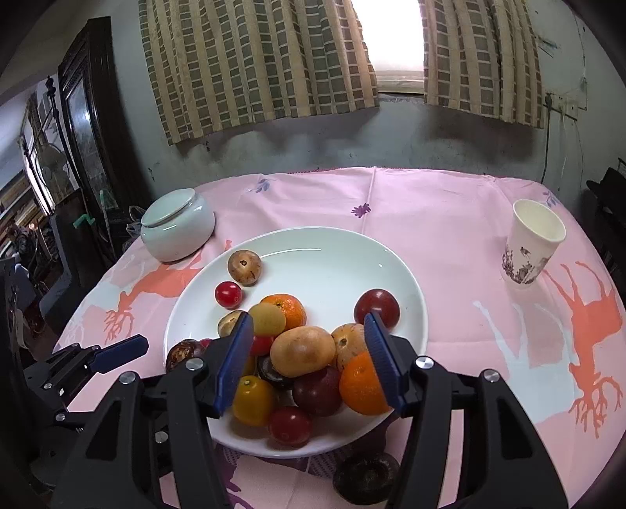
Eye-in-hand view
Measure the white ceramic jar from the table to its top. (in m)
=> Its top is 0.078 m up.
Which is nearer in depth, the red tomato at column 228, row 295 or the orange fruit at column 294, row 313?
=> The orange fruit sits closer.
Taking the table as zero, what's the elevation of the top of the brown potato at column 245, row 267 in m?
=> It reaches 0.033 m.
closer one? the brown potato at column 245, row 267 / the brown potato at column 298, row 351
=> The brown potato at column 298, row 351 is nearer the lens.
